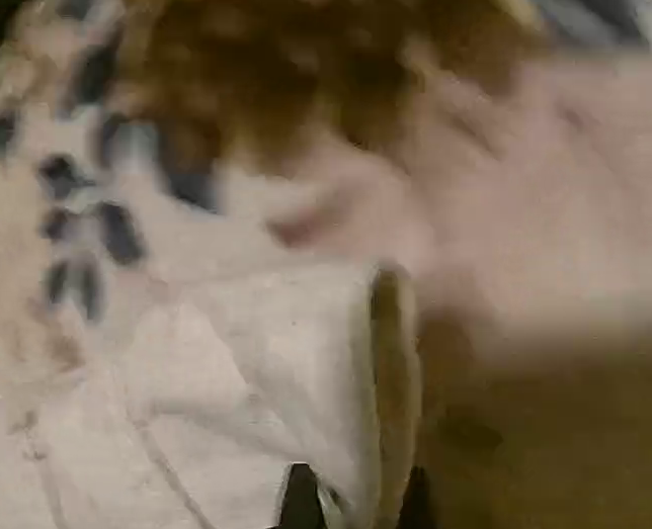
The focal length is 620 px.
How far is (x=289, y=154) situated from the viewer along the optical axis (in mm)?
143

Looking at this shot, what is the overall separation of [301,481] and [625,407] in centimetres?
6.1

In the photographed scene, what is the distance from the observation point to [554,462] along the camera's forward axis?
108 mm

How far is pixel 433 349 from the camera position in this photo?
122mm

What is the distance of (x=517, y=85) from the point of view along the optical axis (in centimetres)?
11.4

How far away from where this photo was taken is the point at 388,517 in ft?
0.325

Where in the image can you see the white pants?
[200, 430]

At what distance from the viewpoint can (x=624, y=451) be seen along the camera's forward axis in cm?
10.1

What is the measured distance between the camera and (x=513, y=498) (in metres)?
0.112

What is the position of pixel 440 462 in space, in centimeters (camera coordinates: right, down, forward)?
(2.3, 4.0, 12.1)

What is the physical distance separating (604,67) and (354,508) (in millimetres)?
92

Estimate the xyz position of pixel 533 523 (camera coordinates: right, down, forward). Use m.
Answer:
(0.040, 0.050, 0.110)

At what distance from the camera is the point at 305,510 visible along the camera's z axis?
0.102 meters
